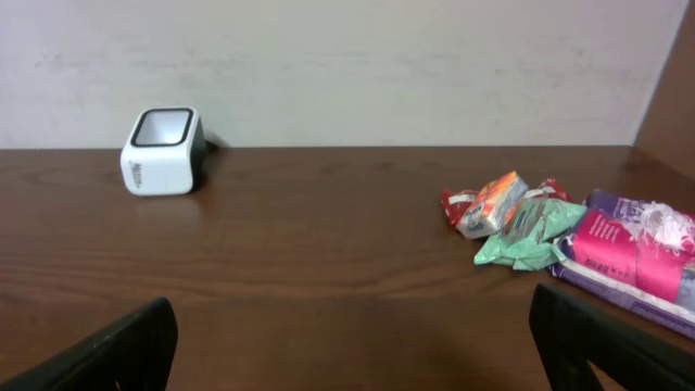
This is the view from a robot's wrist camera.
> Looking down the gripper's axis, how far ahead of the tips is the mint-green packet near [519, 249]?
About 0.213 meters.
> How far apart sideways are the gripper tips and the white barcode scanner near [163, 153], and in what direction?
Left by 0.232 meters.
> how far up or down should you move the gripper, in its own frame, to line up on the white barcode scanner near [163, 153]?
Down by 0.067 meters.
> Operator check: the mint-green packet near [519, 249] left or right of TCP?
Right.
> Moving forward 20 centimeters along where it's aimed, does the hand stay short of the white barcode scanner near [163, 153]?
Yes.
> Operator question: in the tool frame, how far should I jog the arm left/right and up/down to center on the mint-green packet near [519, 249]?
Right by 0.166 meters, then down by 0.116 meters.
